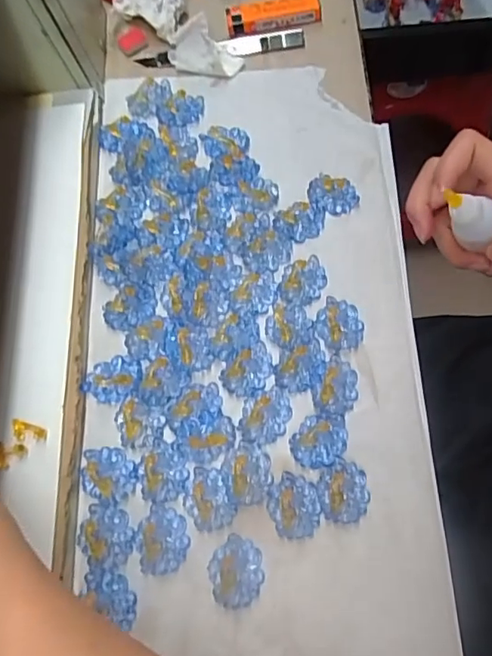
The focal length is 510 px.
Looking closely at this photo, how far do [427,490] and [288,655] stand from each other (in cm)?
12.2

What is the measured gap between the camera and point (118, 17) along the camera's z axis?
477mm

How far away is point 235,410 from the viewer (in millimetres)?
334

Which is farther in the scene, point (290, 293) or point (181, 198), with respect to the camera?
point (181, 198)

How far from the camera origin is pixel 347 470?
12.00 inches

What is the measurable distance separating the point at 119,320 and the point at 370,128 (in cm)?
23.9

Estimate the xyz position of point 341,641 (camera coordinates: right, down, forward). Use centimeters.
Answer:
(5.4, 17.6, 27.3)

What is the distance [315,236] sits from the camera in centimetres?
37.6

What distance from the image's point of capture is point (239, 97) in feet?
1.427

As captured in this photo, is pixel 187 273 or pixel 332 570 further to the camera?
pixel 187 273

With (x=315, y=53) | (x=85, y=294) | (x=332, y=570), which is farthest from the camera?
(x=315, y=53)

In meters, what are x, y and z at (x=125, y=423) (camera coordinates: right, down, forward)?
(-0.073, 0.062, 0.335)

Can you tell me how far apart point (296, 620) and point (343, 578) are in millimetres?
35

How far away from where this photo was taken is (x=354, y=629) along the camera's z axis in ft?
0.895

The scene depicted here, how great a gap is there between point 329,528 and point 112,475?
0.136m

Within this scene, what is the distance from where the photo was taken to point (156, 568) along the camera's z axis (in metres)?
0.301

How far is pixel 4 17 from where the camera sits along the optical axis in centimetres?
39.0

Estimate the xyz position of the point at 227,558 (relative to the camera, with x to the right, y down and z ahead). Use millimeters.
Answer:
(-9, 135, 295)

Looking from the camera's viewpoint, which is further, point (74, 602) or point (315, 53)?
point (315, 53)

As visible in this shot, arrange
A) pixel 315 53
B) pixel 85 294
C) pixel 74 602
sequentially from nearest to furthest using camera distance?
pixel 74 602 → pixel 85 294 → pixel 315 53

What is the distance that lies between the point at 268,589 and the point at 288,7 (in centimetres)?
45.3

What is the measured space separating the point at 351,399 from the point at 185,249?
6.36 inches

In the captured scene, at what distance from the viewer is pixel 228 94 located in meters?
0.438
